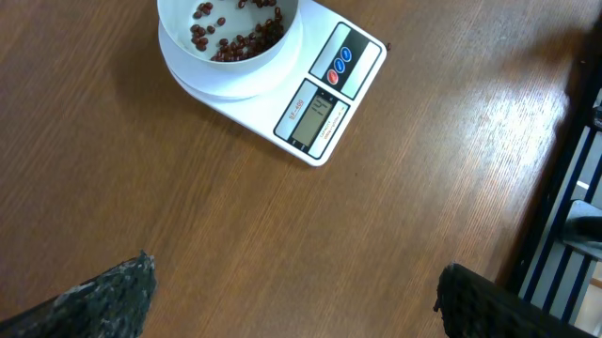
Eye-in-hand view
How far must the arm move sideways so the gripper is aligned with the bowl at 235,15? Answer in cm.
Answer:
left 6.5 centimetres
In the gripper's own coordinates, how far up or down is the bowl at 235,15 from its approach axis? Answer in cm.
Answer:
up 7.7 centimetres
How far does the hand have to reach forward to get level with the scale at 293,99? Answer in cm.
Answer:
approximately 24.2 centimetres
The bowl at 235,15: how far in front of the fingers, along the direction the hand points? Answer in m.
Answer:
approximately 0.265 metres
